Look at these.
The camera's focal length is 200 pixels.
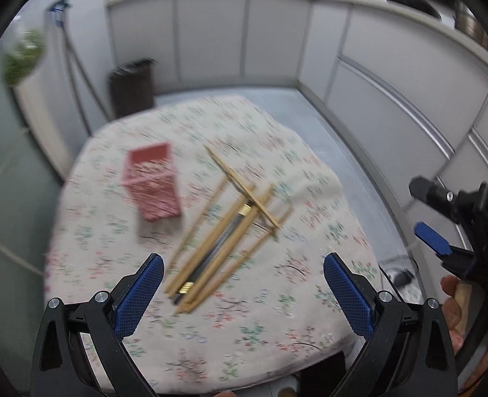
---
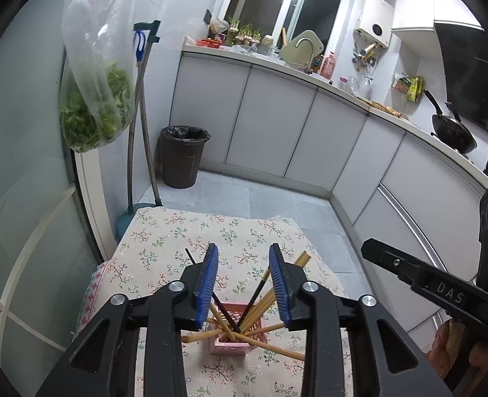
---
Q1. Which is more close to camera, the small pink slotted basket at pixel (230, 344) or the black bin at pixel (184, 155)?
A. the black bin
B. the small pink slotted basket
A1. B.

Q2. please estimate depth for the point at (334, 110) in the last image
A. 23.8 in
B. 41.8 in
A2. B.

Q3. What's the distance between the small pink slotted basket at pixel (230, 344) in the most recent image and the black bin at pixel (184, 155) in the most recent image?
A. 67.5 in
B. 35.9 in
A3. B.

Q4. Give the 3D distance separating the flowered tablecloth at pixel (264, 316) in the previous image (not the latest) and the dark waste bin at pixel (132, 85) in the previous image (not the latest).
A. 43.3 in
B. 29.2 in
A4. A.

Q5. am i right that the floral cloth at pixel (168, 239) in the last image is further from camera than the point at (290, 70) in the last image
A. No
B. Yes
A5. A.

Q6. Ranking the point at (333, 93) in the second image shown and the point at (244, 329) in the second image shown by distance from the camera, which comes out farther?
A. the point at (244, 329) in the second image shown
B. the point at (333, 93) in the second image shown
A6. B.

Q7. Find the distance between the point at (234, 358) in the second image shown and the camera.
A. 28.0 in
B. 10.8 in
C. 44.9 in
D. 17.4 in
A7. B.

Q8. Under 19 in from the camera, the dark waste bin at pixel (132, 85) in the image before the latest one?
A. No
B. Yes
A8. A.

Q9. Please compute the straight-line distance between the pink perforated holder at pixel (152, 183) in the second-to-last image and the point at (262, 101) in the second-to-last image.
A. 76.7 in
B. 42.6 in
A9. B.

